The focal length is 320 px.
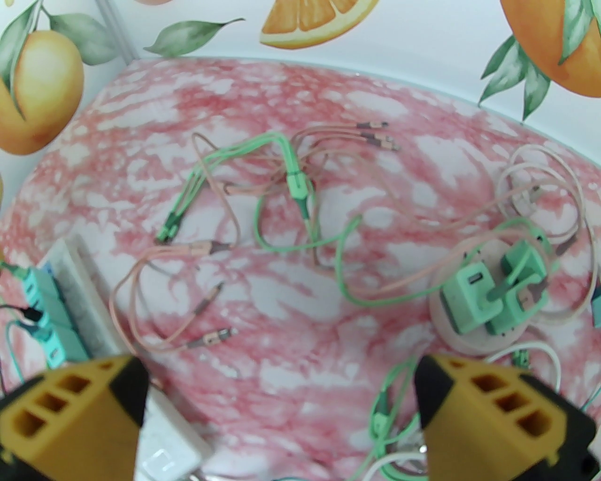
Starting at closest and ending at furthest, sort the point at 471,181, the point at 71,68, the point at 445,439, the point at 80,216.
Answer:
the point at 445,439
the point at 471,181
the point at 80,216
the point at 71,68

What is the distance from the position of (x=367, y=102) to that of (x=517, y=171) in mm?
216

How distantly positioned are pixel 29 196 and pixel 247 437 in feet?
1.77

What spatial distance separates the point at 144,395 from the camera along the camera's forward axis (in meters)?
0.09

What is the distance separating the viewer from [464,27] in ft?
0.95

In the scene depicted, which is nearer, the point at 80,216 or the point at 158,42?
the point at 80,216

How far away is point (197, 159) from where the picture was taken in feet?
1.22

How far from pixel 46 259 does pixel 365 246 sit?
366mm

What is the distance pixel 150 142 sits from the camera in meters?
0.41

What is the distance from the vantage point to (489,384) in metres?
0.07

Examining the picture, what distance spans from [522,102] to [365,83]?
9.84 inches

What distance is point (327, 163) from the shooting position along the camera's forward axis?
33.3 centimetres

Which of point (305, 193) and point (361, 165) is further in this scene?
point (361, 165)

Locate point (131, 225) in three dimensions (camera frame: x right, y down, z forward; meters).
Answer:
(-0.176, -0.002, 0.338)

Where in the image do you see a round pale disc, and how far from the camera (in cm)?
(451, 337), 20.6 cm

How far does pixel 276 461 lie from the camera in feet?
0.64

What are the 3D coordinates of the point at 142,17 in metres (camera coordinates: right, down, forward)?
(-0.308, -0.463, 0.513)

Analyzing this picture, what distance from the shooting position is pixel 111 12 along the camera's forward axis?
49.8cm
